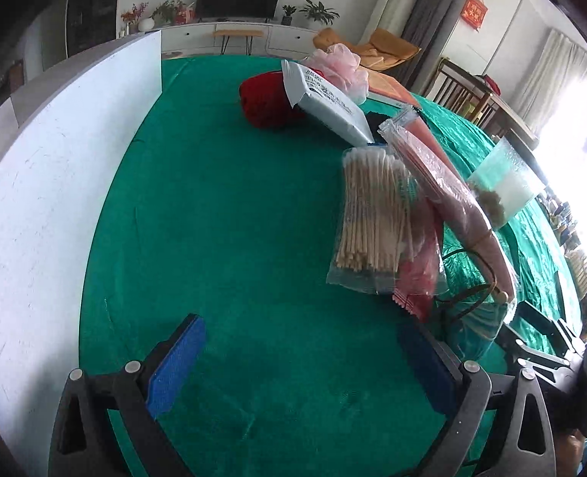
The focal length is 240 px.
(1) Point x=358, y=199 is it farther from camera than point x=160, y=297?
Solution: Yes
(2) Point x=423, y=73 is it farther from camera than point x=350, y=187?
Solution: Yes
(3) Point x=154, y=79 is it farther from camera than point x=136, y=156?
Solution: Yes
(4) How far from the camera would you say point x=178, y=107 is (m)? Round it. Number only.
Solution: 0.23
(5) What's the spatial distance between point x=178, y=107 and point x=136, y=156 (m)? Round it. Number only.
Solution: 0.10
(6) Compute the norm of the vector from point x=358, y=199 to point x=154, y=79. In m, please. Round it. Number only.
Solution: 0.29
(7) Next, the distance between point x=350, y=187 and point x=423, y=73. In m, please. Round it. Number only.
Solution: 2.60
